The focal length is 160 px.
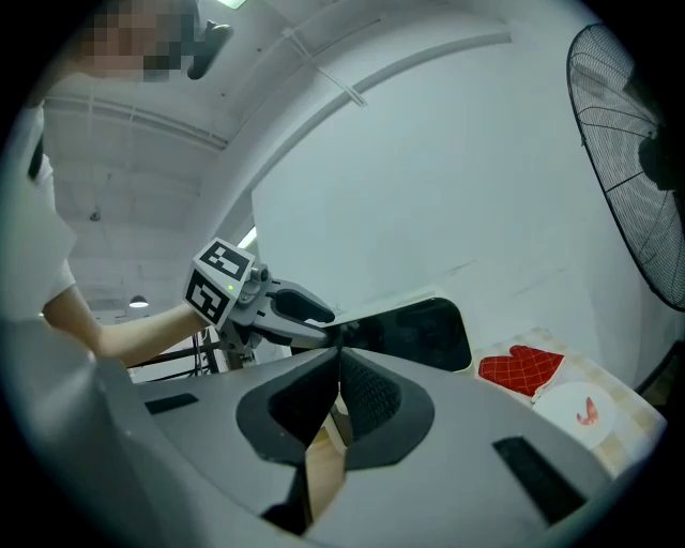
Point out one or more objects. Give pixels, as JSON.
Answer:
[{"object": "dark glass door", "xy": [421, 333]}]

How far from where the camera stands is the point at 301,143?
34.49 inches

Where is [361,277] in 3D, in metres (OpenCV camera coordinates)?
(0.076, 0.035, 0.661)

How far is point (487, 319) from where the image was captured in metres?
0.408

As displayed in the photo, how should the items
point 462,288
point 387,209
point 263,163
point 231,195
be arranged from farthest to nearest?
point 231,195 → point 263,163 → point 387,209 → point 462,288

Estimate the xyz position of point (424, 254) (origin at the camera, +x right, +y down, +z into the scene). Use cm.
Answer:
(28.6, -5.3, 53.3)

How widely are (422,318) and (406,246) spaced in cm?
46.9

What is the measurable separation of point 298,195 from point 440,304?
93.0cm

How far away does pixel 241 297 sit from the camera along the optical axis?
16.4cm

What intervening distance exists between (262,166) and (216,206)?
1057 mm

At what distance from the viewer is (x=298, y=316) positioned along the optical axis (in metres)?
0.255

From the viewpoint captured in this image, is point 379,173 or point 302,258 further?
point 302,258

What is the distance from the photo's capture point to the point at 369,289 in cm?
64.1

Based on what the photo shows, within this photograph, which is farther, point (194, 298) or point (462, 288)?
point (462, 288)

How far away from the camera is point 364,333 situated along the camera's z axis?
17.9 cm

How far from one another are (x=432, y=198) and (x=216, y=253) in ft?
2.077

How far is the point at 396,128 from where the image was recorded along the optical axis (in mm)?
568

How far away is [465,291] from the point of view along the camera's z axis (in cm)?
45.6
